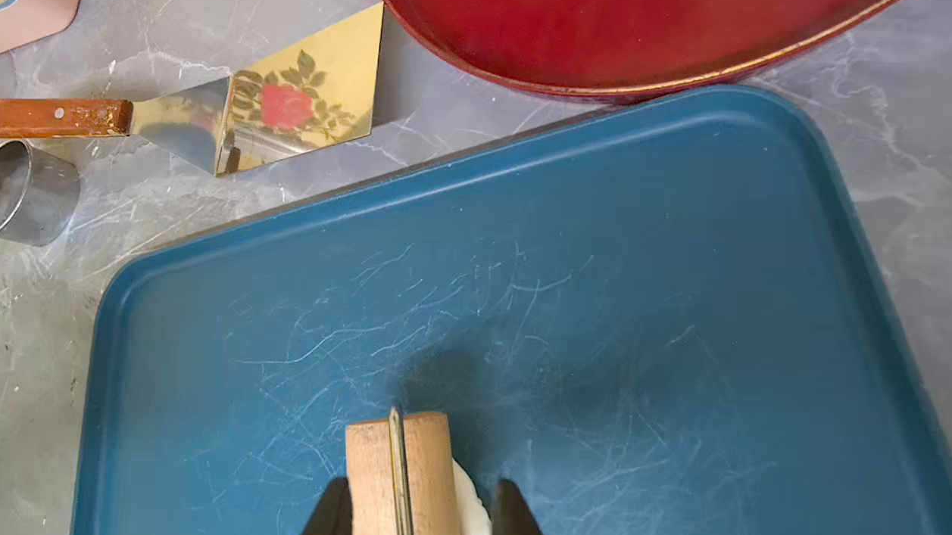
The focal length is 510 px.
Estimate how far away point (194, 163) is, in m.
0.33
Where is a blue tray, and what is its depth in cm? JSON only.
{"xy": [612, 286], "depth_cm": 20.5}
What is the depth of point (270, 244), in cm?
28.1
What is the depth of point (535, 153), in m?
0.23
